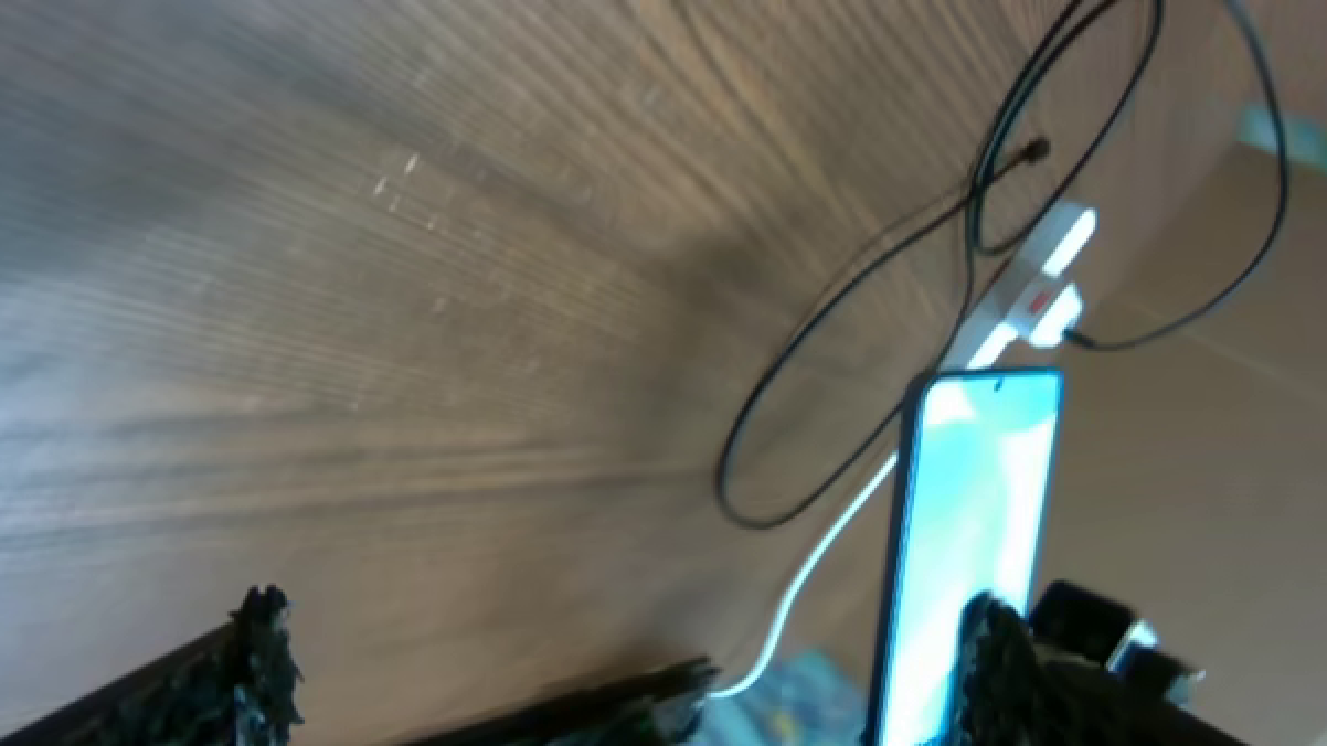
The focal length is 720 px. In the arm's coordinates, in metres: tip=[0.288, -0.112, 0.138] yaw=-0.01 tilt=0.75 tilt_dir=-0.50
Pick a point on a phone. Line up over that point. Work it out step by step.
Phone: pixel (981, 416)
Going straight down, the gripper lands at: (256, 202)
Error right in the image ~ 0.170 m
Error up in the image ~ -0.083 m
Image right, in the arm's axes = (cos(yaw), sin(yaw)) = (cos(-0.01), sin(-0.01)) = (1.000, -0.010)
Image up, in the arm's axes = (-sin(yaw), cos(yaw)) = (0.010, 1.000)
Move = error right * image right + error up * image up = 0.170 * (1.000, -0.010) + (-0.083) * (0.010, 1.000) = (0.169, -0.085) m
New position = tip + move = (0.288, -0.112) + (0.169, -0.085) = (0.457, -0.197) m
Distance to move = sqrt(0.169**2 + (-0.085)**2) = 0.189 m
Lined up to begin with (within 0.02 m)? 0.189 >= 0.02, so no
